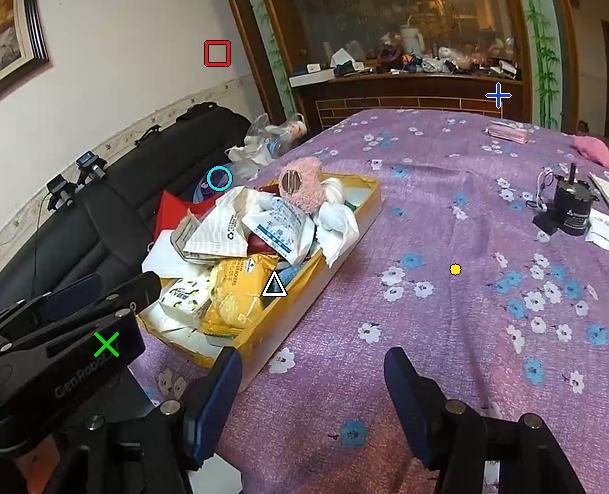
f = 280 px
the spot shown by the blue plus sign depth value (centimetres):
89.0
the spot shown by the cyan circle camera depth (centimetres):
123.8
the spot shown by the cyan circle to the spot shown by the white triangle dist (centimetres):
112.2
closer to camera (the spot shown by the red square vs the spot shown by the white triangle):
spot shown by the white triangle
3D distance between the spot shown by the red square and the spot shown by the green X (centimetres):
196.8
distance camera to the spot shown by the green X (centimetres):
8.0
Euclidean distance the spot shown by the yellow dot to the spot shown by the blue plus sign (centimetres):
118.0
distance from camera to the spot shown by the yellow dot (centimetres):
24.7
